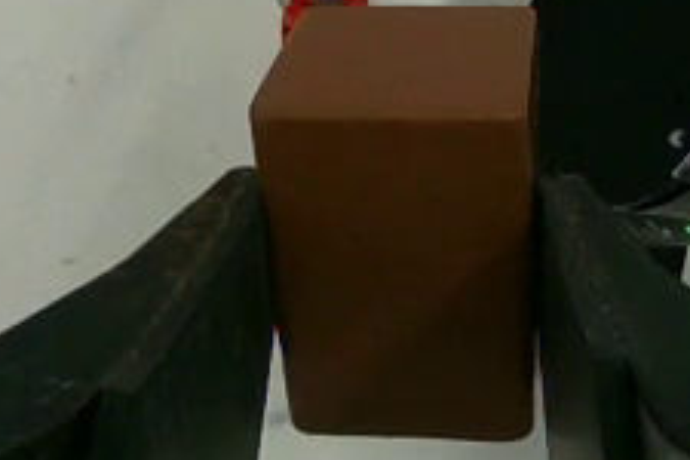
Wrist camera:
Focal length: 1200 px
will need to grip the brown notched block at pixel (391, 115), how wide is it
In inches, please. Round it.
Around 1 in
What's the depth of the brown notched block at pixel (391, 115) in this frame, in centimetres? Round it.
Around 12 cm
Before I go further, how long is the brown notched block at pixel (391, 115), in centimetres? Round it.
Around 5 cm
